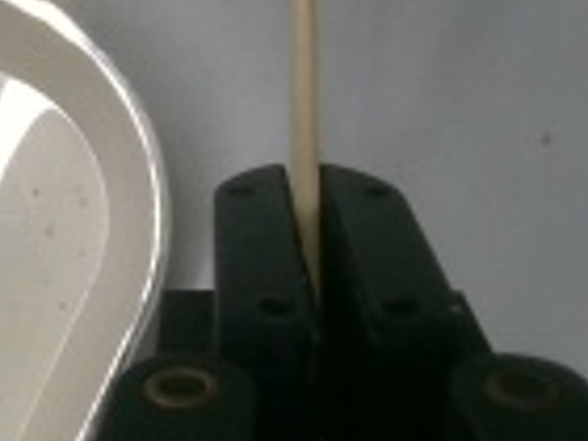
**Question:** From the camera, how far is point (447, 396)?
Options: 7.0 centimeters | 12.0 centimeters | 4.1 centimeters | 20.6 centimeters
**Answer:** 7.0 centimeters

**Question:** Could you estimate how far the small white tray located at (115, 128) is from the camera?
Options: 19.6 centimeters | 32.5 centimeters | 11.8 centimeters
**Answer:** 11.8 centimeters

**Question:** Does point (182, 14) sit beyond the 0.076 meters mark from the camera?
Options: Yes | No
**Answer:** Yes

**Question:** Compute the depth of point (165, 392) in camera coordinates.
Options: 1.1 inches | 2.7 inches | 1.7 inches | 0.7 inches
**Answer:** 2.7 inches

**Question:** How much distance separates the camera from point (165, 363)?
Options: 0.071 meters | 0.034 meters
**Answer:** 0.071 meters

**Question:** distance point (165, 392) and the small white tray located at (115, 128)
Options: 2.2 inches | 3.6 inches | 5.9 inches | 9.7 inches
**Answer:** 2.2 inches

